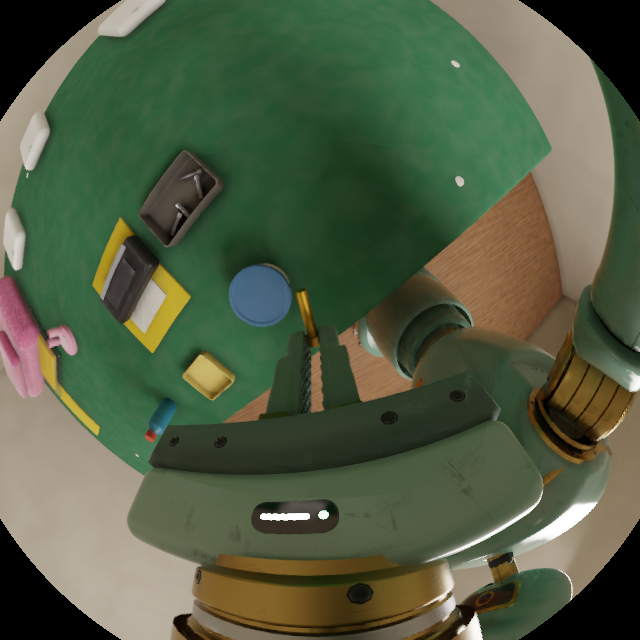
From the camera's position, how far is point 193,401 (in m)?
0.44

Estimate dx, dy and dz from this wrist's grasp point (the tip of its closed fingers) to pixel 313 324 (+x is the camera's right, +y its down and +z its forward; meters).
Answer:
(-0.001, -0.011, -0.009)

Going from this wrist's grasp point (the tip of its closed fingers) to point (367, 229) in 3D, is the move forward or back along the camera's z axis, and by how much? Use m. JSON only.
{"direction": "forward", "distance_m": 0.162}

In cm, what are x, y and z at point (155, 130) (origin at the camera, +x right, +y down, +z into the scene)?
(-28.1, -32.4, 21.6)

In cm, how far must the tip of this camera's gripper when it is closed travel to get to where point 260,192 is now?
25.3

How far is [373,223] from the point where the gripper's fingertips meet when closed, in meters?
0.24

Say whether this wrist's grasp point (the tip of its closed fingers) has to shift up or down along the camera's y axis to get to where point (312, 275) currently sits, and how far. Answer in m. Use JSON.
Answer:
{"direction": "up", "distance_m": 0.082}

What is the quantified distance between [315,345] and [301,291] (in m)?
0.04

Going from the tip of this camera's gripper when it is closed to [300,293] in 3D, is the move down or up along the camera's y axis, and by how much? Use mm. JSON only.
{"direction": "up", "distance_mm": 30}

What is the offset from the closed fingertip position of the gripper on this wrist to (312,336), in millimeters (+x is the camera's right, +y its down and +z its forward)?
(-1, -4, -6)

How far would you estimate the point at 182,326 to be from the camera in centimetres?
36.7

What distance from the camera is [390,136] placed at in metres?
0.25

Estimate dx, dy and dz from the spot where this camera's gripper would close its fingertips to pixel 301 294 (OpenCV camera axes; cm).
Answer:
(-0.7, -2.9, -2.0)

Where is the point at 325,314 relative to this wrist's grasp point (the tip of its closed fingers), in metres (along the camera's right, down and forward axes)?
(0.012, -0.023, 0.216)

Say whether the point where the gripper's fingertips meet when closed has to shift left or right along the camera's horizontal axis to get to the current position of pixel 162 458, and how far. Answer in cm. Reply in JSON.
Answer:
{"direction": "left", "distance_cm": 4.9}

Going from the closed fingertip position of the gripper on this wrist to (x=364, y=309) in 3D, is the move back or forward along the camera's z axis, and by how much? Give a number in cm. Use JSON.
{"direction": "forward", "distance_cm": 21.4}

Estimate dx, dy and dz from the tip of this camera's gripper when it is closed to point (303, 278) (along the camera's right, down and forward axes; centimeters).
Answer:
(-2.2, -7.7, 19.0)

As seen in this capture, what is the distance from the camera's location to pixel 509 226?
0.98 m
